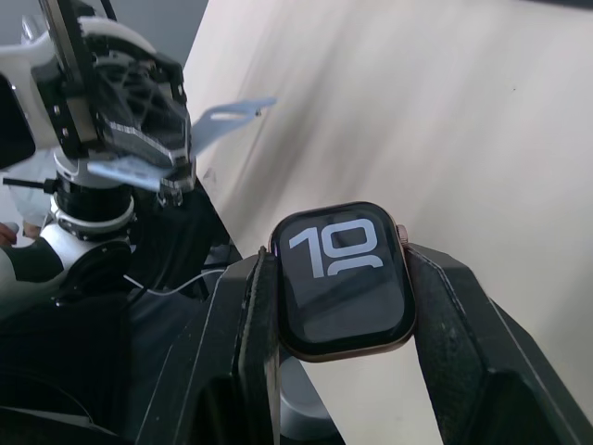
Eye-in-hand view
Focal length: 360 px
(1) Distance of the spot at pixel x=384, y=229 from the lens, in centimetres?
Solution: Roughly 9.6 cm.
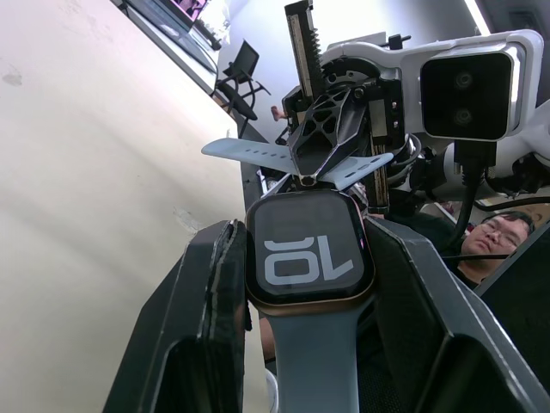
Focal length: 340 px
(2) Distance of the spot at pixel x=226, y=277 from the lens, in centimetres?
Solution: Roughly 7.1 cm.
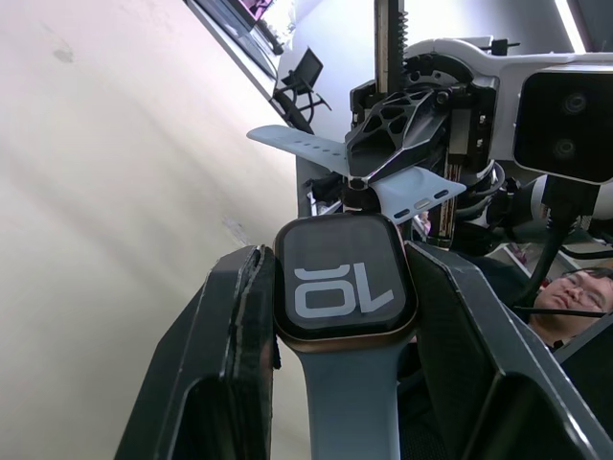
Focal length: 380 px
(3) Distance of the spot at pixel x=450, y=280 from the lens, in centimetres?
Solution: Roughly 7.3 cm.
